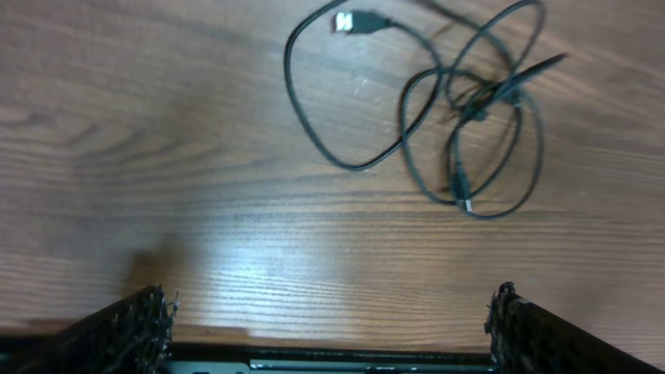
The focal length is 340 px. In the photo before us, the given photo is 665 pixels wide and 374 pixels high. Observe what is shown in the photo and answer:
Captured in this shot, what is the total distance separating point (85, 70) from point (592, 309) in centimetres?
61.8

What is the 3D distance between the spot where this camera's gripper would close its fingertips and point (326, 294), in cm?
26.9

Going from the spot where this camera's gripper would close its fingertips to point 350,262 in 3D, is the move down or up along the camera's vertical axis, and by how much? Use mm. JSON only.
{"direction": "down", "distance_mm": 43}

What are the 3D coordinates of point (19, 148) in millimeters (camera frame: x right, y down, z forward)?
(-239, -30, 253)

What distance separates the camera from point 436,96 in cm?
30.3

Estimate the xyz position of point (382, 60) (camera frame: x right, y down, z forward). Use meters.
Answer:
(0.042, -0.108, 0.287)

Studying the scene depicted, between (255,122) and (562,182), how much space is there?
1.090ft

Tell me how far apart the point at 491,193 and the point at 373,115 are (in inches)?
6.21

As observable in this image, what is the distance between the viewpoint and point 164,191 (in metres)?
0.286

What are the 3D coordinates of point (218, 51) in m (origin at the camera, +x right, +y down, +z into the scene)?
(-0.089, -0.105, 0.260)

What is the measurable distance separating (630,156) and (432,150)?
0.243 metres

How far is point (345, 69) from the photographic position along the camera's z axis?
0.283 metres

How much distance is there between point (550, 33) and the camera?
1.016 feet

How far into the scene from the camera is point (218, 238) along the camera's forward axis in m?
0.309

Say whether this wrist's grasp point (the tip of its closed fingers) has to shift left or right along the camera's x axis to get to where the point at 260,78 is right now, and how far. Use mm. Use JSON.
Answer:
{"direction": "left", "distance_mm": 58}

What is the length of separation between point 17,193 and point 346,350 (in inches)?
13.41

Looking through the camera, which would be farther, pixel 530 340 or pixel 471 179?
pixel 471 179

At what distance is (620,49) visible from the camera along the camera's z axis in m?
0.329

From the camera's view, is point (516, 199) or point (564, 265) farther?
point (564, 265)

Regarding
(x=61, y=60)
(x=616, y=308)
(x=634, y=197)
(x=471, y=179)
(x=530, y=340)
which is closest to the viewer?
(x=530, y=340)

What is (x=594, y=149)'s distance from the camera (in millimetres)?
362

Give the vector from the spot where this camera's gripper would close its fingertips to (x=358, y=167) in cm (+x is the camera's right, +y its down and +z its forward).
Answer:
(2.4, -5.2, 21.6)

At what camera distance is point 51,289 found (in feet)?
0.958

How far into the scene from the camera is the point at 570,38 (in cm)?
31.6

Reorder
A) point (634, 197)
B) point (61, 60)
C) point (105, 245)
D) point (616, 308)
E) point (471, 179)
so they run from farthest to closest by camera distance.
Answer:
point (616, 308) > point (634, 197) > point (471, 179) > point (105, 245) > point (61, 60)

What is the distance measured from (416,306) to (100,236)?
1.060ft
